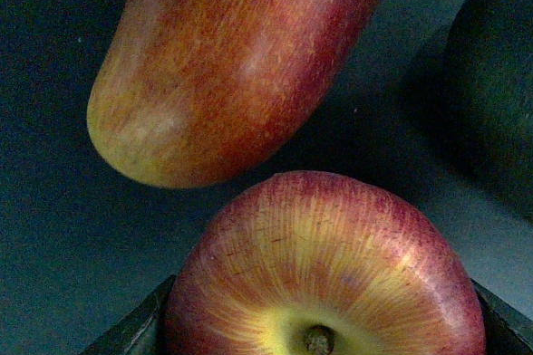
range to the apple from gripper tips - 3.1 cm.
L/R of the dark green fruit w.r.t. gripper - Right.
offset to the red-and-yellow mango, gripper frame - 2.2 cm to the left, then 5.5 cm up, then 1.0 cm forward.
